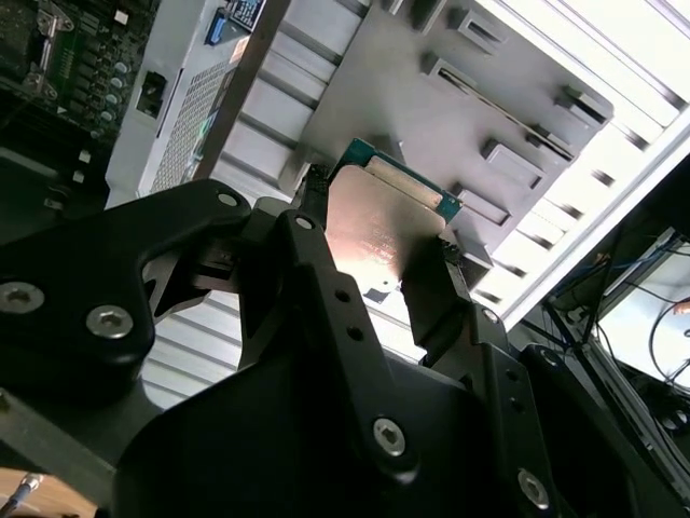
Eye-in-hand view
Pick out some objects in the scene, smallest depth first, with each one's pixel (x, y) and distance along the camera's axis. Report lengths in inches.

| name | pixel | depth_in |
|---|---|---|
| green circuit board | [359, 152] | 5.4 |
| green circuit board | [79, 62] | 12.6 |
| grey metal fixture plate | [456, 90] | 13.6 |

